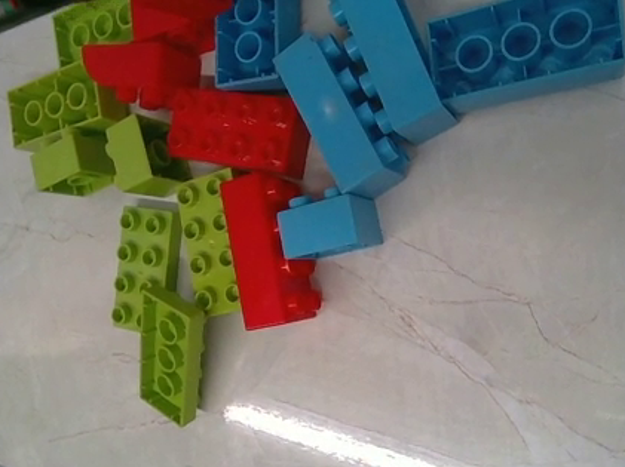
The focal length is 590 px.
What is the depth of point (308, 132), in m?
0.26
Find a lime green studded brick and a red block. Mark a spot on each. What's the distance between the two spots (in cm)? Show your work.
Lime green studded brick: at (149, 252), depth ≈ 29.0 cm
Red block: at (276, 294), depth ≈ 23.8 cm
Gap across the image ≈ 6.9 cm
Depth gap = 29.0 − 23.8 = 5.2 cm
Total distance = √(gap across the image² + depth gap²) = √(6.9² + 5.2²) = 8.6 cm
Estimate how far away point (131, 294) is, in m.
0.30
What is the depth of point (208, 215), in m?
0.26
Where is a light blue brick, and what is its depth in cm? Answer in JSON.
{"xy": [554, 39], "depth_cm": 19.6}
